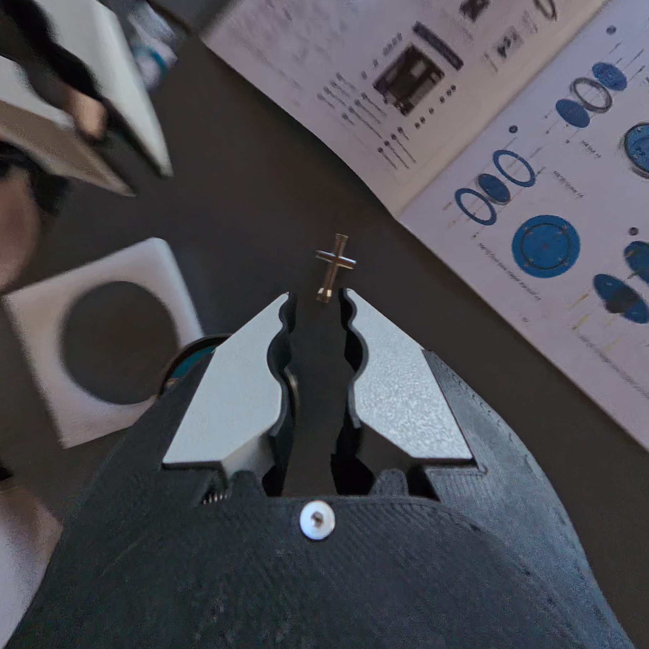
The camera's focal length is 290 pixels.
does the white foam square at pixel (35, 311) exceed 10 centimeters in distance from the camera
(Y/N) Y
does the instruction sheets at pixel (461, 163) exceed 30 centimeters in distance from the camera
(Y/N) N
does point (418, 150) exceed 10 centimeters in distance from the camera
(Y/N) Y
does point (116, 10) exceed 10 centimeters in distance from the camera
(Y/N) Y
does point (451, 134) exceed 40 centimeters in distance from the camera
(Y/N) N
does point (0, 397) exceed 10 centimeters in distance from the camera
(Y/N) Y
